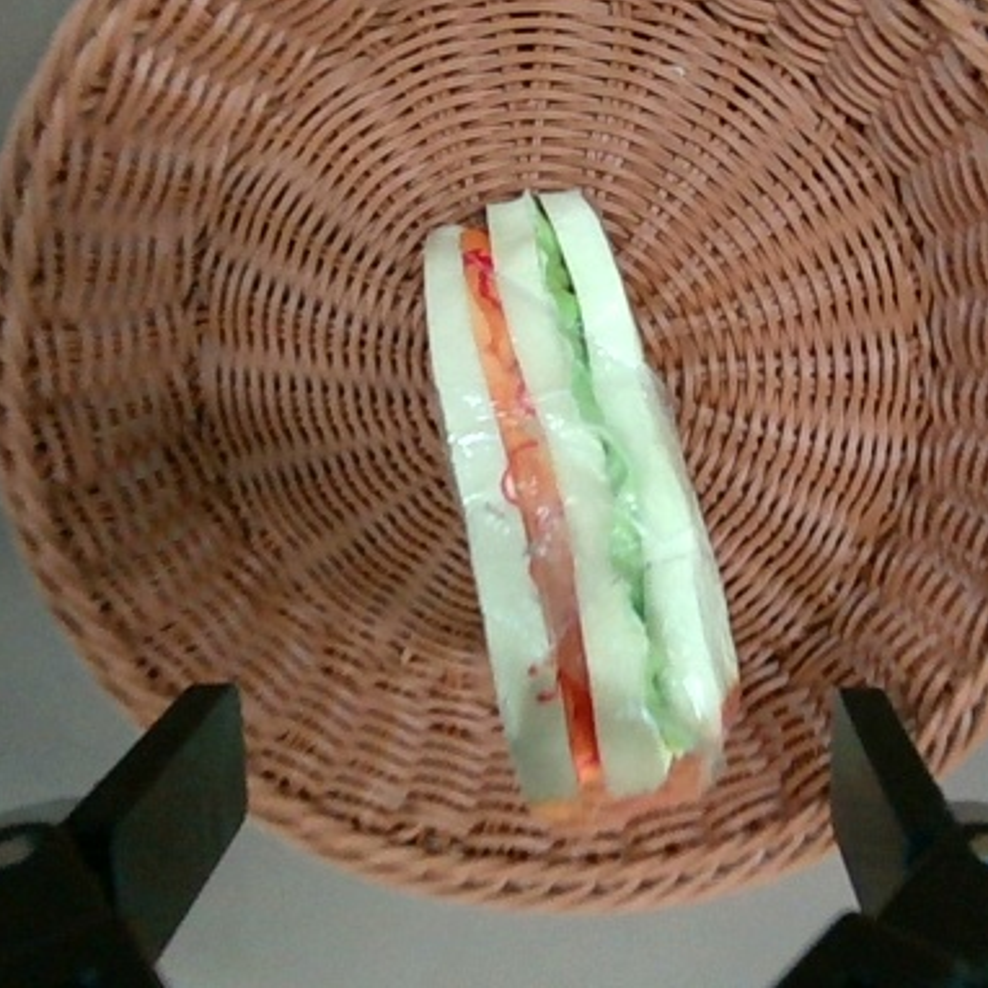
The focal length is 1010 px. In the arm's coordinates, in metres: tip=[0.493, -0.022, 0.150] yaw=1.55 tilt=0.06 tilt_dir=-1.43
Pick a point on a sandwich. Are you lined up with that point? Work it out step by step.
Sandwich: pixel (598, 585)
Where the gripper would land: (574, 589)
Offset right in the picture ≈ 0.006 m
Offset up in the picture ≈ 0.001 m
Picture right, in the arm's axes = (cos(yaw), sin(yaw)) = (cos(1.55), sin(1.55)) = (0.021, 1.000)
Picture up, in the arm's axes = (-sin(yaw), cos(yaw)) = (-1.000, 0.021)
Move = offset right × picture right + offset up × picture up = 0.006 × (0.021, 1.000) + 0.001 × (-1.000, 0.021) = (-0.001, 0.006) m
Target = tip + move = (0.493, -0.022) + (-0.001, 0.006) = (0.492, -0.016) m
Length of the move = √((-0.001)² + 0.006²) = 0.006 m
Lined up (within 0.02 m)? 0.006 < 0.02, so yes
